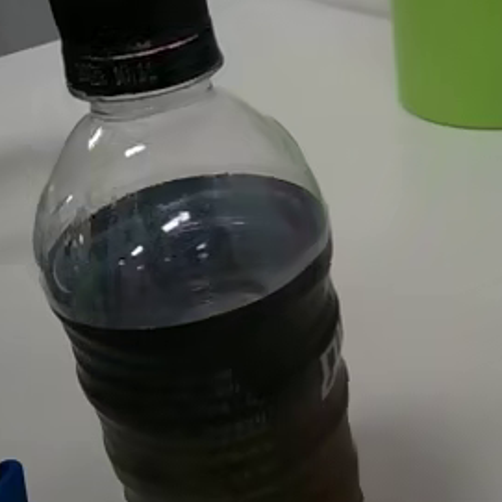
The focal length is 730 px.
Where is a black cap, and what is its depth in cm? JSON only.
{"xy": [134, 17], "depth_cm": 13.3}
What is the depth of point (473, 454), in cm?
26.0
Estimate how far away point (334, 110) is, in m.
0.553
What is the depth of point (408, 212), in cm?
41.0
